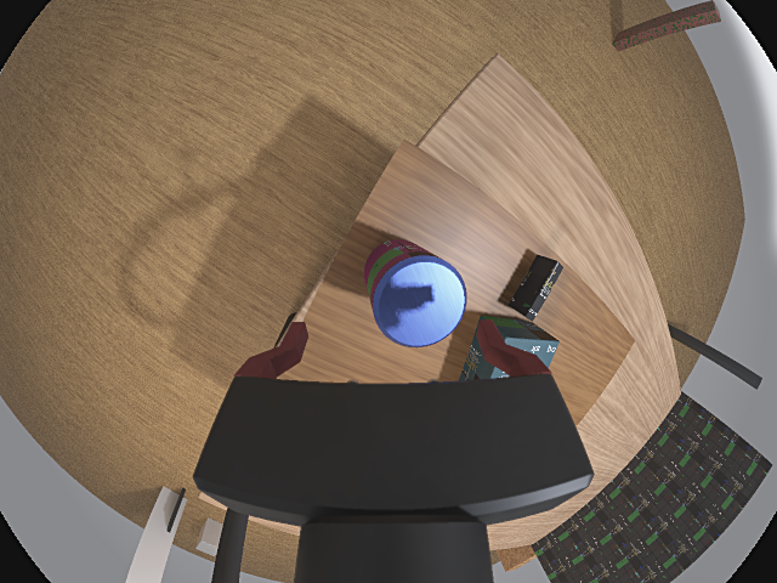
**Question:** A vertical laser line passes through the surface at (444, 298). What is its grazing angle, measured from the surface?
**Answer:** 90 degrees

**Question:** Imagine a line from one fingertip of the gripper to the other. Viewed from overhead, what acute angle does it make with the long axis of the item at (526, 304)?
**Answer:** 60 degrees

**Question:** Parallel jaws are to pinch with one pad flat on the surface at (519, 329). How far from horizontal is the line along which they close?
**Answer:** 0 degrees

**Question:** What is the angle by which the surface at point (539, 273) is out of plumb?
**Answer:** 0 degrees

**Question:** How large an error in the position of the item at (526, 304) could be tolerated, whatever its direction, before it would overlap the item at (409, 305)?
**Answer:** 12 centimetres

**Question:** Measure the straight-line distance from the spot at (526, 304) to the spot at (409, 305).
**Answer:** 19 centimetres

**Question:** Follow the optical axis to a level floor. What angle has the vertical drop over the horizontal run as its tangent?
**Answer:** 71 degrees

